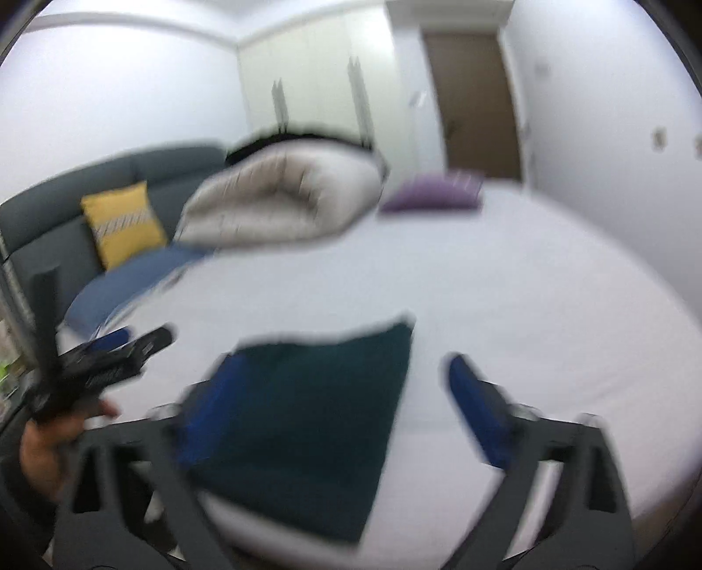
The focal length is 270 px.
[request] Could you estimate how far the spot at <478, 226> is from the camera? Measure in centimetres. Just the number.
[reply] 65.1
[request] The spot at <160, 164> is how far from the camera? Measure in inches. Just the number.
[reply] 52.6
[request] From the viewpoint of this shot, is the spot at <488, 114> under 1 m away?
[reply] No.
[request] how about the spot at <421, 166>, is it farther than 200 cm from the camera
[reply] Yes.
